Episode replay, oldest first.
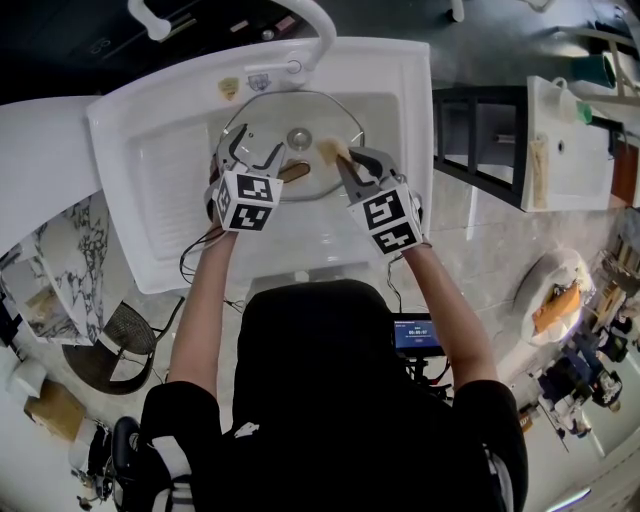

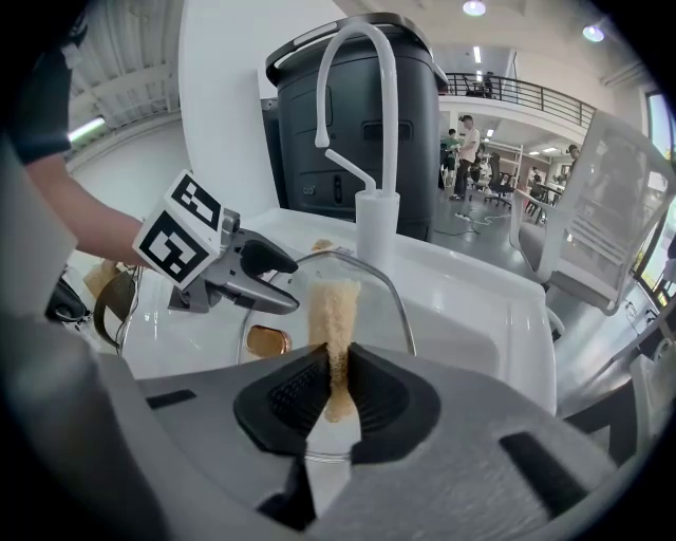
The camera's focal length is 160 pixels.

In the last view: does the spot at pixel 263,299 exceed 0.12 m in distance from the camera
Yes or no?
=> Yes.
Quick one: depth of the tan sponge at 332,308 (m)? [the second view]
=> About 0.101 m.
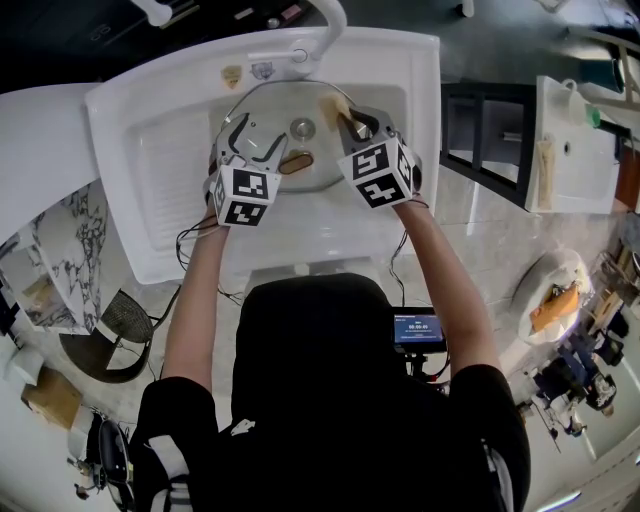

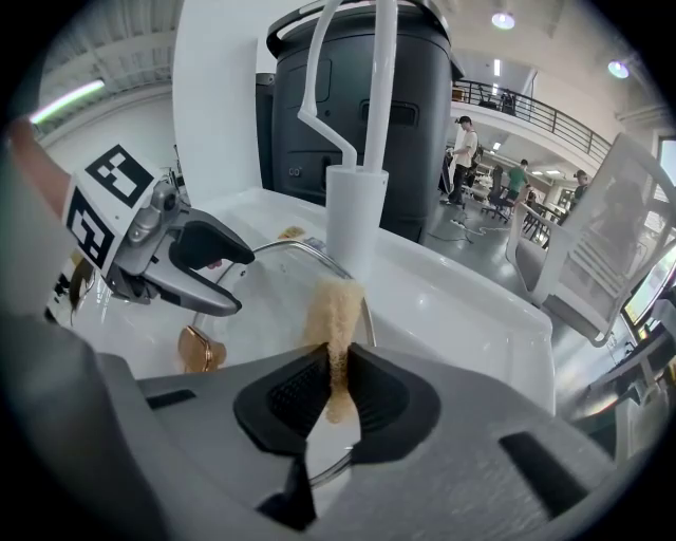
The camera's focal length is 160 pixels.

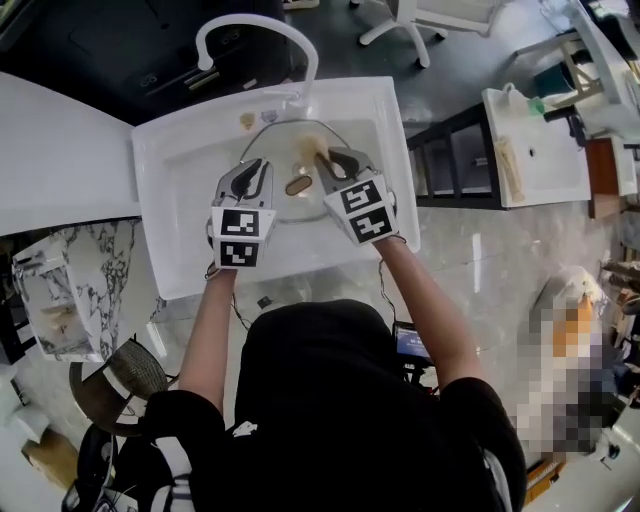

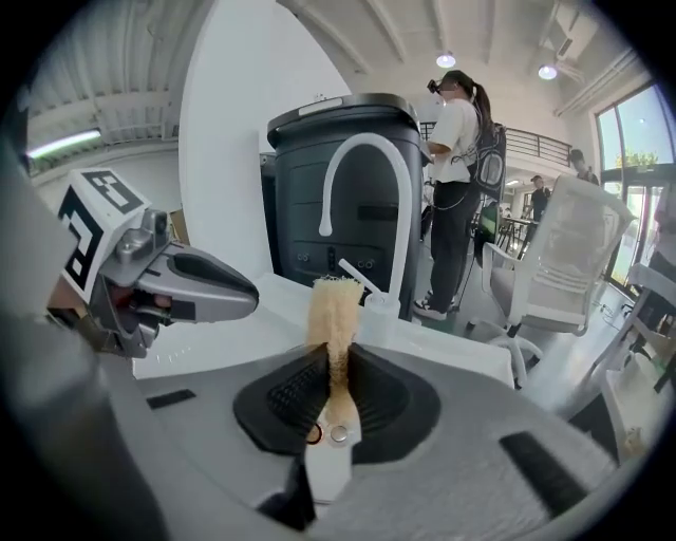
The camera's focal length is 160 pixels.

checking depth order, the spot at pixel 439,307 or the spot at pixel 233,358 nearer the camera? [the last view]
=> The spot at pixel 233,358.
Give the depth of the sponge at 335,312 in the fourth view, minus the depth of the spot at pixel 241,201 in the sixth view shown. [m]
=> -0.347 m.
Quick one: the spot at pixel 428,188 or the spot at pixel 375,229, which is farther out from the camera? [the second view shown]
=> The spot at pixel 428,188.
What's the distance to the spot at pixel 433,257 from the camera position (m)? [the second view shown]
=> About 0.227 m.
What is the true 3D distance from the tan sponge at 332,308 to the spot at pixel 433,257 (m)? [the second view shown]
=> About 0.199 m.
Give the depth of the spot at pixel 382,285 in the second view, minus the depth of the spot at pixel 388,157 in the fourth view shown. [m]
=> -0.110 m.
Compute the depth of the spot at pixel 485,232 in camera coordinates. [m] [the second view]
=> About 1.549 m.
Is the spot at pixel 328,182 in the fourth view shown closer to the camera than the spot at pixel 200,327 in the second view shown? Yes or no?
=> Yes.
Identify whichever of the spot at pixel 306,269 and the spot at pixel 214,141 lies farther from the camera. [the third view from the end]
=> The spot at pixel 214,141.
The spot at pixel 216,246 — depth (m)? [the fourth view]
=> About 0.171 m.
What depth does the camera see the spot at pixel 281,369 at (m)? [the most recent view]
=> About 0.065 m.
